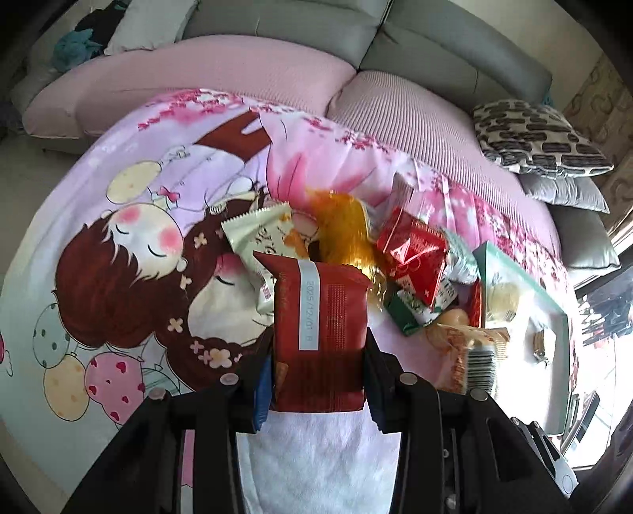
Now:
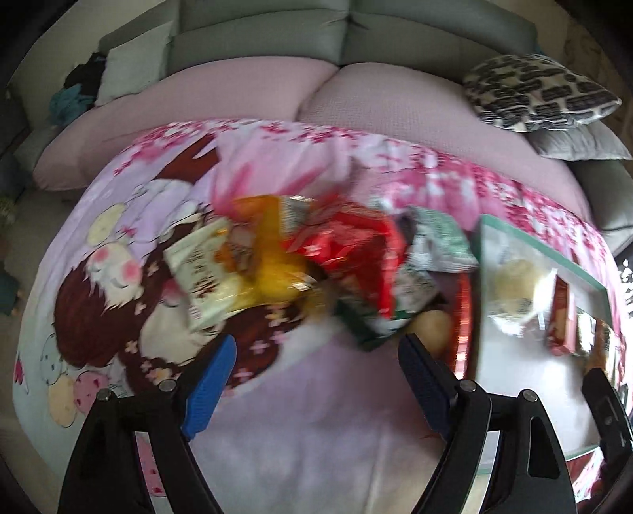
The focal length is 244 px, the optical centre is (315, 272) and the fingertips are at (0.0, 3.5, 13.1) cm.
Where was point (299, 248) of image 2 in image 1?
[386, 248]
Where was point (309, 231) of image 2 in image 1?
[393, 237]
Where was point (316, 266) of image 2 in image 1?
[387, 264]
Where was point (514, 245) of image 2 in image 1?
[504, 270]
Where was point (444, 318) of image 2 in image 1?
[466, 317]
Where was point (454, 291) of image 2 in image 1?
[467, 297]
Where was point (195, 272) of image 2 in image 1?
[266, 252]
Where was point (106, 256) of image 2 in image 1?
[136, 218]
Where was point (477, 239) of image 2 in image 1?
[482, 261]
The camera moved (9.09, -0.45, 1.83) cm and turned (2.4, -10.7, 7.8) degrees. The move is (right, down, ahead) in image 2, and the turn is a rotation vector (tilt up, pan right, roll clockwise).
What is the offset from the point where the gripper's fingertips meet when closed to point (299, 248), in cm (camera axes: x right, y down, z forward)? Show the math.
Same point in image 1: (386, 248)
Lens distortion: small
Corrected for the turn = (386, 248) rotated by (-2.4, 10.7, -7.8) degrees = (435, 244)
Disparity in x = 435 - 299 = 136 px
Pixels from centre = 435 - 315 = 120 px
Depth = (focal length * move right - pixels from centre * move ahead) / disparity = (244 * 9.09 - 120 * 1.83) / 136 = (2217.96 - 219.6) / 136 = 1998.36 / 136 = 14.7 cm
Right of the camera = (x - centre x) * depth / focal length = (299 - 315) * 14.7 / 244 = -1.0 cm
Down from the camera = (y - centre y) * depth / focal length = (248 - 272) * 14.7 / 244 = -1.4 cm
From the fingertips = (right, down, depth) - fingertips = (-1.0, -1.4, 14.7) - (0.0, 3.5, 13.1) = (-1.0, -4.9, 1.6) cm
Between the fingers? no
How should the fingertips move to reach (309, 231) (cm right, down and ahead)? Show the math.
Same point in image 1: (393, 237)
Lens distortion: small
Corrected for the turn = (393, 237) rotated by (-2.4, 10.7, -7.8) degrees = (441, 231)
Disparity in x = 441 - 309 = 132 px
Pixels from centre = 441 - 315 = 126 px
Depth = (focal length * move right - pixels from centre * move ahead) / disparity = (244 * 9.09 - 126 * 1.83) / 132 = (2217.96 - 230.58) / 132 = 1987.38 / 132 = 15.1 cm
Right of the camera = (x - centre x) * depth / focal length = (309 - 315) * 15.1 / 244 = -0.4 cm
Down from the camera = (y - centre y) * depth / focal length = (231 - 272) * 15.1 / 244 = -2.5 cm
From the fingertips = (right, down, depth) - fingertips = (-0.4, -2.5, 15.1) - (0.0, 3.5, 13.1) = (-0.4, -6.0, 2.0) cm
Between the fingers? no
